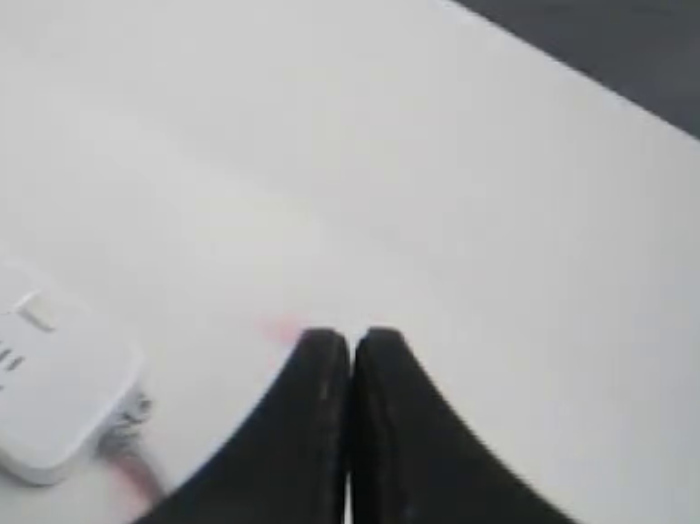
Pixel (x=597, y=234) appears at a camera distance of 0.528 m.
In camera coordinates, pixel (x=666, y=504) has a depth of 0.451 m.
Measured from the camera, pixel (x=316, y=160) is 0.507 m away.
